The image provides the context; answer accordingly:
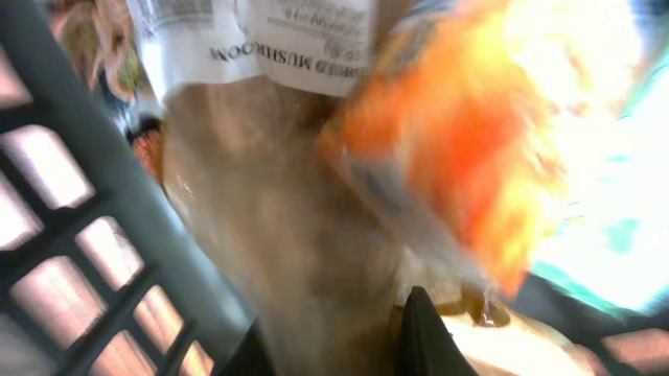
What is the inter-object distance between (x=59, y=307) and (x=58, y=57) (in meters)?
0.081

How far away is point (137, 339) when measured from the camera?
0.417 feet

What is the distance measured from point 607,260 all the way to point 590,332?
6.5cm

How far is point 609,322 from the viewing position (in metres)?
0.163

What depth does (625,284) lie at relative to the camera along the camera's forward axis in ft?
0.405

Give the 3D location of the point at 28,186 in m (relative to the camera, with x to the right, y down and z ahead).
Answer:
(-0.093, -0.001, 0.101)

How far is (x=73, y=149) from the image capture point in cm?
11.8

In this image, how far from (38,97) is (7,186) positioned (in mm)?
32

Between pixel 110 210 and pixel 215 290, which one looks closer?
pixel 110 210

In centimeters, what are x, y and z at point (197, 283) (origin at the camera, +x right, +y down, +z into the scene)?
(-6.5, 4.4, 15.9)

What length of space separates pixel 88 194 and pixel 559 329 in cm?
21.6

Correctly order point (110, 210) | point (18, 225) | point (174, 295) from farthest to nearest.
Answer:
point (174, 295) > point (110, 210) > point (18, 225)

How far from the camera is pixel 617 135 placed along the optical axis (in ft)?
0.357

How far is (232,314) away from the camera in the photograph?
17.3 centimetres

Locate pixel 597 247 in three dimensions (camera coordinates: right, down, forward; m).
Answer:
(0.094, 0.021, 0.120)

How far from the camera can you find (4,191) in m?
0.095

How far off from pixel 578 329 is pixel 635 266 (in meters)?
0.061

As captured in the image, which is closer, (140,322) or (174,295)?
(140,322)

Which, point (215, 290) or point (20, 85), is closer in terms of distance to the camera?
point (20, 85)

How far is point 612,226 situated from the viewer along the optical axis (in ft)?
0.385

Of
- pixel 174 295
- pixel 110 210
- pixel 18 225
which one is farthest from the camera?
pixel 174 295

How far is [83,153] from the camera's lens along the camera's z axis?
0.121m

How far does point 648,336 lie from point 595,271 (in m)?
0.070
